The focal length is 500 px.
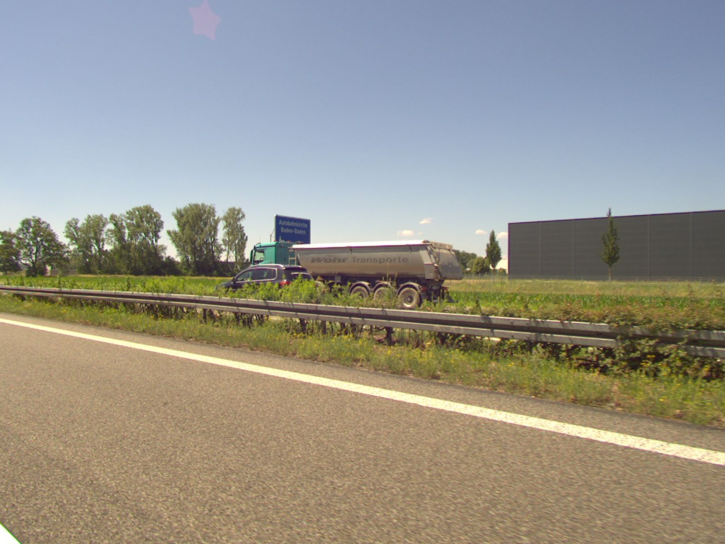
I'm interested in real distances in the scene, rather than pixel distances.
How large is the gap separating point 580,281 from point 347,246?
47.3 meters

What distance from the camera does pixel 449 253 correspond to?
20985 mm

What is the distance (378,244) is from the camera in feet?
75.2

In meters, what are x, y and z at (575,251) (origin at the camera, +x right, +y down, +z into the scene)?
(30.76, -2.90, 76.45)

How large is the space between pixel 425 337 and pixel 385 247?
1262cm

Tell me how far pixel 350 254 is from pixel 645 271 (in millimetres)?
61314

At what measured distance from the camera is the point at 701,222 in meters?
68.1

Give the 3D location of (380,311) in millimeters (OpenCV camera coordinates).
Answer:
(301, 669, 8777)

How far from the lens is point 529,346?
7697mm

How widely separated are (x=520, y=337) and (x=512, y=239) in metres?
77.4

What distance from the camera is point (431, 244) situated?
21375mm

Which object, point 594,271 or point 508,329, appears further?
point 594,271

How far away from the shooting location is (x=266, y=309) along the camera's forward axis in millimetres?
10575

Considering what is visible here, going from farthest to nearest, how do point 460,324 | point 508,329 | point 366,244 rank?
1. point 366,244
2. point 460,324
3. point 508,329

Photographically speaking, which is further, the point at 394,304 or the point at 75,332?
the point at 75,332

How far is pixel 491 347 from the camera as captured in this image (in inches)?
332

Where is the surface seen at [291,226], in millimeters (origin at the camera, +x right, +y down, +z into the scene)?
(-5665, -3553, 39246)

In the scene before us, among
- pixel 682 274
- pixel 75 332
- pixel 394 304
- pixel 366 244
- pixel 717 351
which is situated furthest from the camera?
pixel 682 274

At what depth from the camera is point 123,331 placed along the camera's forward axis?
11.3 m

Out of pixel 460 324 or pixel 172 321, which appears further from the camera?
pixel 172 321

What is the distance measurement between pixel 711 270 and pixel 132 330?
74502 mm

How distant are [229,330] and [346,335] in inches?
106

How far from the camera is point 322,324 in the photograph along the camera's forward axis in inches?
401
